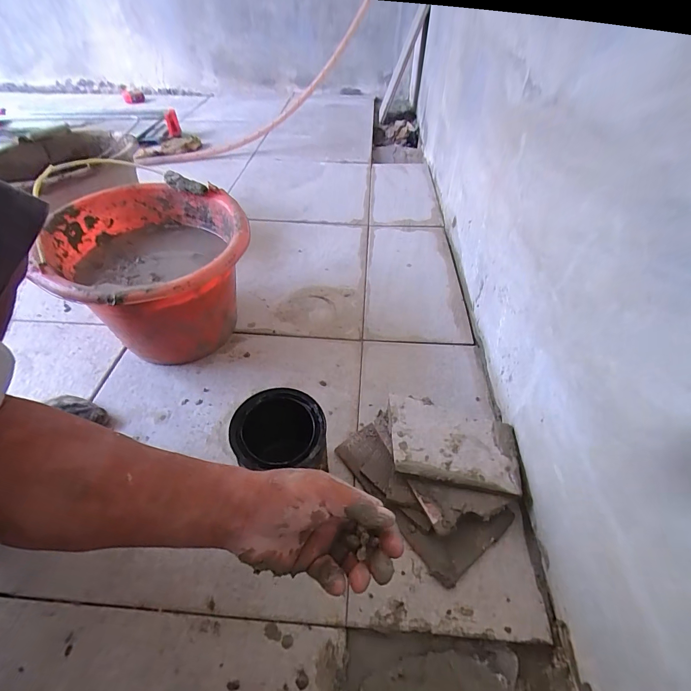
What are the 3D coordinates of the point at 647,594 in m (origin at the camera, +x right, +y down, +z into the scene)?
(0.210, 0.173, 0.251)

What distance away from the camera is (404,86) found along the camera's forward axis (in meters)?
2.25

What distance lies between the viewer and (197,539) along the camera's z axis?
0.874ft

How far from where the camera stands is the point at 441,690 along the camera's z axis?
12.81 inches

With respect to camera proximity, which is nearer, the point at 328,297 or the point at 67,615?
the point at 67,615

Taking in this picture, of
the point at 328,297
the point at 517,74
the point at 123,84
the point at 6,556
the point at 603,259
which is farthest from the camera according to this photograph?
the point at 123,84

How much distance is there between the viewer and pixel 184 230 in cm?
63.4

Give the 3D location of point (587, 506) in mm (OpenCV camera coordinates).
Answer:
(210, 140, 313)

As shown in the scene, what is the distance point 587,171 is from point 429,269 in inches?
18.46

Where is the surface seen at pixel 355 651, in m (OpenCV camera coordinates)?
(0.009, 0.302, 0.355)

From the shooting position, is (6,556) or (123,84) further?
(123,84)

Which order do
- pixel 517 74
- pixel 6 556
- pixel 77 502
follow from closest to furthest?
pixel 77 502 → pixel 6 556 → pixel 517 74

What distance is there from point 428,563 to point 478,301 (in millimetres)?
422

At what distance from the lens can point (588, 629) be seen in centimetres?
30.9

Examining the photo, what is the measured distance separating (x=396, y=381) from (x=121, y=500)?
16.03 inches

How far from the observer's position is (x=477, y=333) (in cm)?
63.2

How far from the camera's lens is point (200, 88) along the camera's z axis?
191.8 centimetres

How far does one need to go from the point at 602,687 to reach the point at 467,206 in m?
0.74

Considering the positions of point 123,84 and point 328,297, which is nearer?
point 328,297

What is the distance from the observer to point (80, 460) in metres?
0.25

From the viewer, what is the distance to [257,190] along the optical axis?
1.07 m

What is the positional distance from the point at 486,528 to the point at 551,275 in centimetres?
29.3

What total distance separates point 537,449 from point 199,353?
1.618 ft
